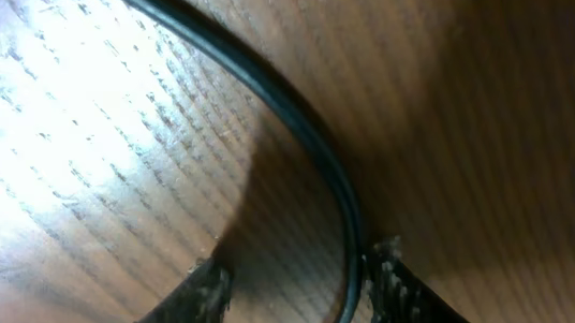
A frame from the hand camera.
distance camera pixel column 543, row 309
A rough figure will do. 107 millimetres.
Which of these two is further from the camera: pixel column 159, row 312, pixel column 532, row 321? Pixel column 532, row 321.
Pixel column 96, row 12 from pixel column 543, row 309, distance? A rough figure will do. 144 millimetres.
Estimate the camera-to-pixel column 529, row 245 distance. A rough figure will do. 94 millimetres.
